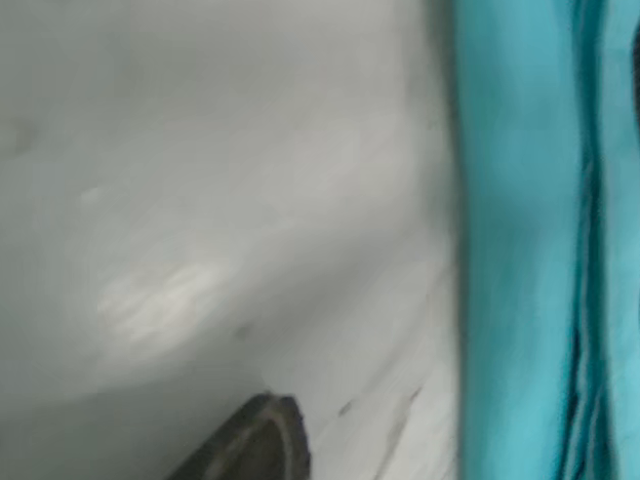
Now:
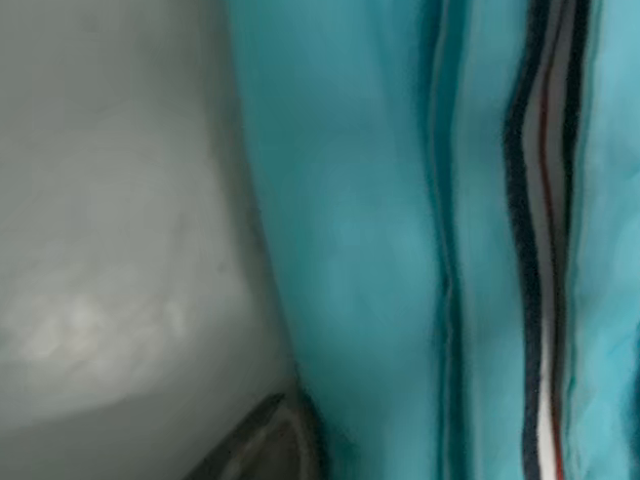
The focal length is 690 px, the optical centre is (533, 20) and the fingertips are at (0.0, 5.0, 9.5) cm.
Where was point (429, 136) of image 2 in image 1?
[579, 41]
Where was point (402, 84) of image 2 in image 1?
out of view
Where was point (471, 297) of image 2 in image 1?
[608, 169]
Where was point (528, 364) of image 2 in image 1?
out of view
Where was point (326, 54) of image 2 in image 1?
out of view
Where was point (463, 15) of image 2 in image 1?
out of view
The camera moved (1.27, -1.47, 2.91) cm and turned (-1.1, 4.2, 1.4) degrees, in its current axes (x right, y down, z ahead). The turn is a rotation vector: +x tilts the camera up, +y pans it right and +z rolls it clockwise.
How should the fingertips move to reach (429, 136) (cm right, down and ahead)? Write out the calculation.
In image 1: (579, 41)
Lens distortion: small
Without the rotation = (579, 41) rotated by (1.1, -4.2, -1.4) degrees = (529, 27)
Parallax in y = 27 − 136 = -109 px
Pixels from centre = 27 − 20 = 7 px
Depth = (focal length × move down − pixels from centre × move ahead) ÷ parallax = (690 × (-1.47) − 7 × 2.91) ÷ (-109) = (-1014.3 − 20.37) ÷ (-109) = -1034.67 ÷ (-109) = 9.5 cm
Right of the camera = (x − centre x) × depth ÷ focal length = (429 − 533) × 9.5 ÷ 690 = -1.4 cm
Down from the camera = (y − centre y) × depth ÷ focal length = (136 − 20) × 9.5 ÷ 690 = 1.6 cm
Offset = (right, down, depth) − fingertips = (-1.4, 1.6, 9.5) − (0.0, 5.0, 9.5) = (-1.4, -3.4, 0.0) cm
Would closing now pinch that exact spot? no
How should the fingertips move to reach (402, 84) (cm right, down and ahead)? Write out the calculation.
In image 1: out of view, so can't triangulate
Depth ≈ 8.6 cm
Right of the camera = (x − centre x) × depth ÷ focal length = (402 − 533) × 8.6 ÷ 690 = -1.6 cm
Down from the camera = (y − centre y) × depth ÷ focal length = (84 − 20) × 8.6 ÷ 690 = 0.8 cm
Offset = (right, down, depth) − fingertips = (-1.6, 0.8, 8.6) − (0.0, 5.0, 9.5) = (-1.6, -4.2, -0.9) cm
Would closing now pinch that exact spot? no
